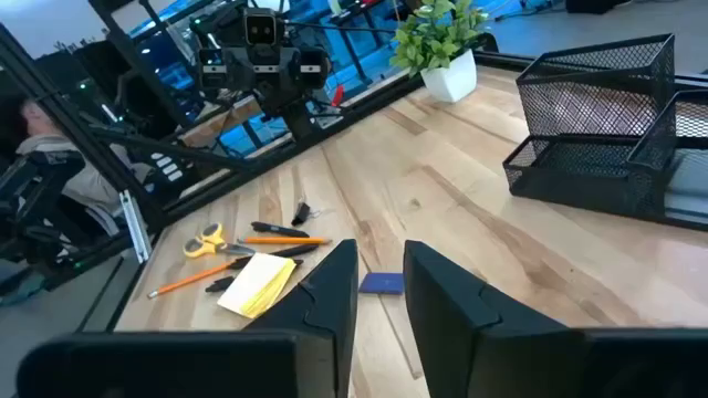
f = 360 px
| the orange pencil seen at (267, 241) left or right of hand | Left. |
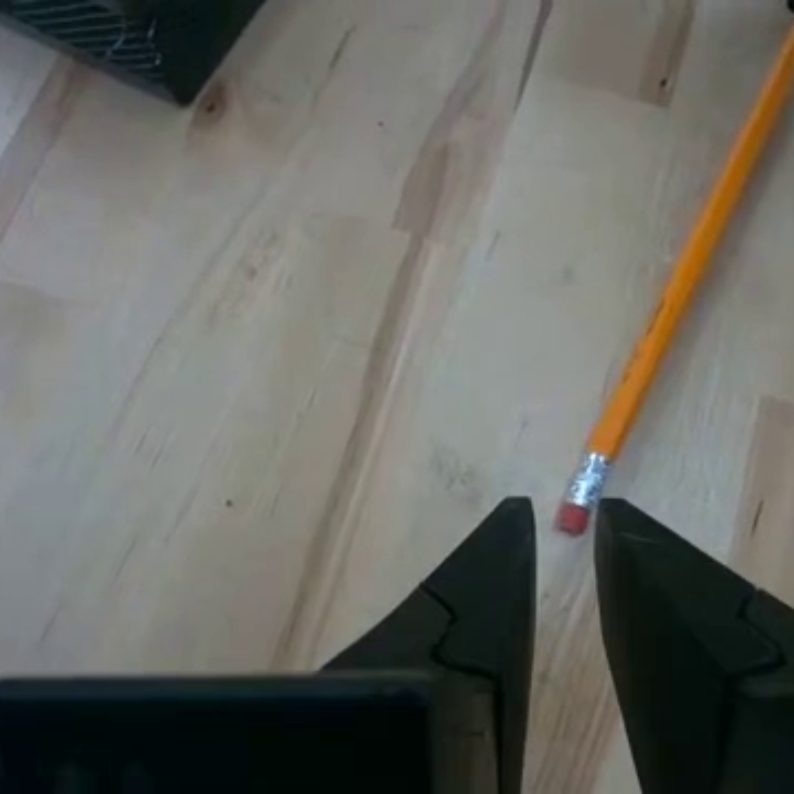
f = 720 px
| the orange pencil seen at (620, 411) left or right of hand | Right. |
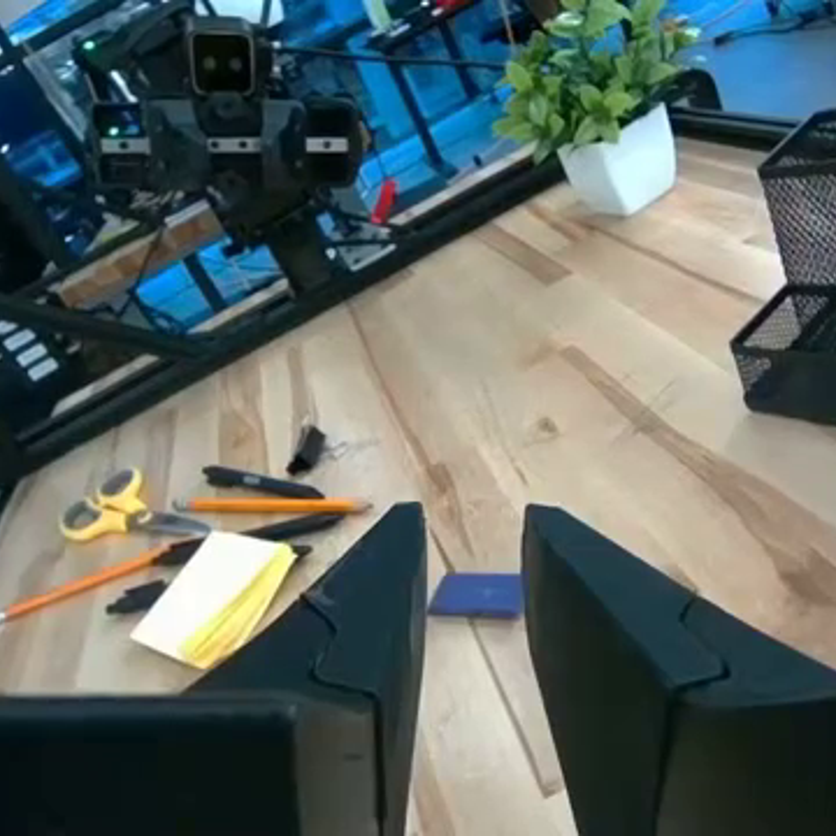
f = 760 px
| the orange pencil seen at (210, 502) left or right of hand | Left. |
